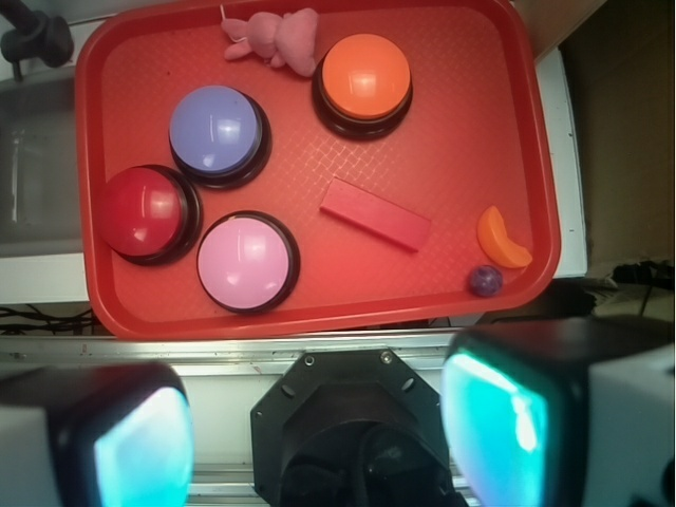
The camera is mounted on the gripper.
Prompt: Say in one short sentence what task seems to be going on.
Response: A robot gripper seems to be set up to press buttons or pick up small objects.

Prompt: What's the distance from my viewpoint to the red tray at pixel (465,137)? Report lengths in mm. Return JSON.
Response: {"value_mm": 305}

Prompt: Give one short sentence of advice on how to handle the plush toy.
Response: Grip it gently around its soft body so that it isn't pulled or torn.

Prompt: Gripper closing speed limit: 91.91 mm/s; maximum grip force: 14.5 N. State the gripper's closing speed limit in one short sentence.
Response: The gripper's closing speed limit is 91.91 mm/s.

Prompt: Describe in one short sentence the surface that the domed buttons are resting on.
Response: They are resting on a red plastic tray with a textured base and raised edges.

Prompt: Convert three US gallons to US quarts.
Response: 12 US quarts

